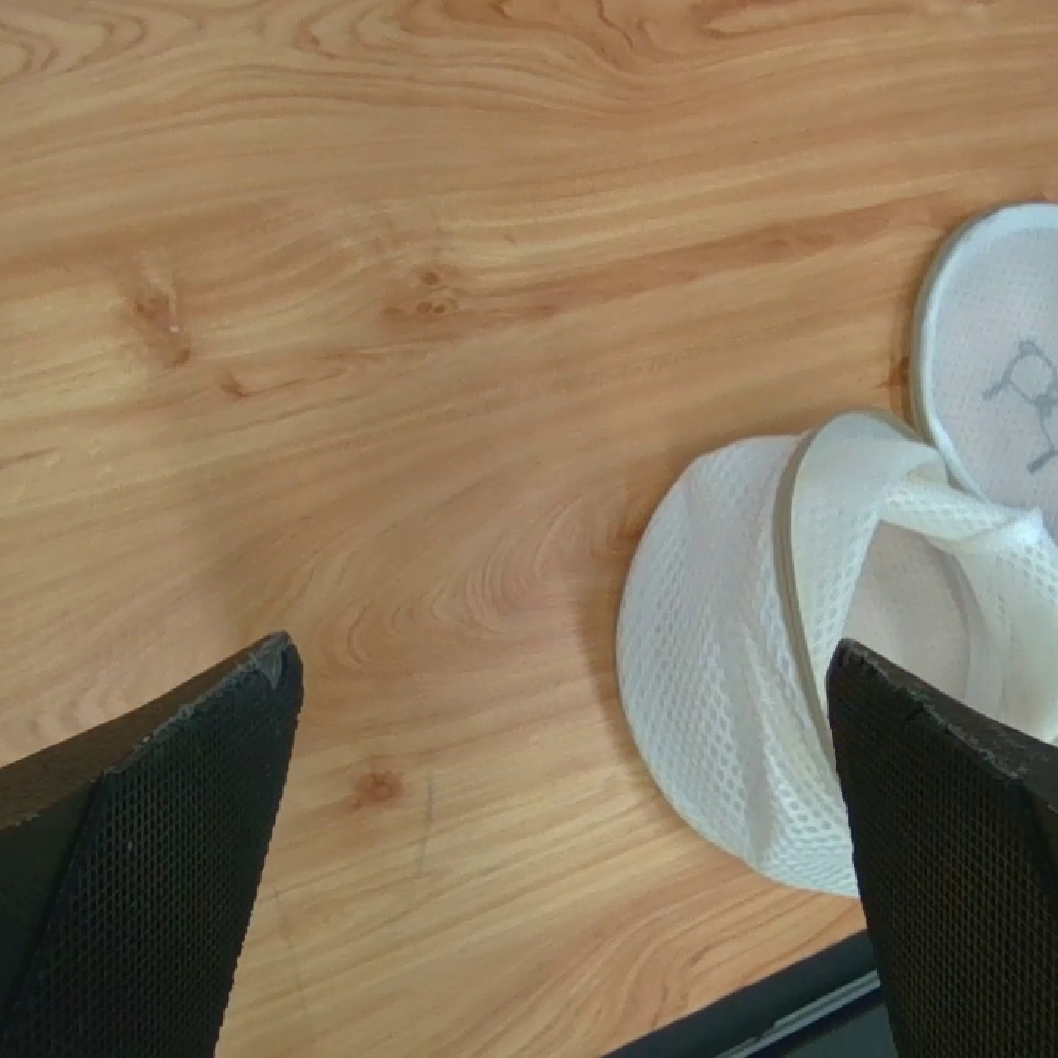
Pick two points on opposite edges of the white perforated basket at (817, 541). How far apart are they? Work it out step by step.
True size ~ 15.6 cm
Edge pixels: (642, 754), (1041, 522)
Size in pixels = sqrt((1041 - 642)**2 + (754 - 522)**2) = 462 px
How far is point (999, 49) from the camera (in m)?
0.42
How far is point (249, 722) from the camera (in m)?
0.12
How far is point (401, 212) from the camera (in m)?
0.34
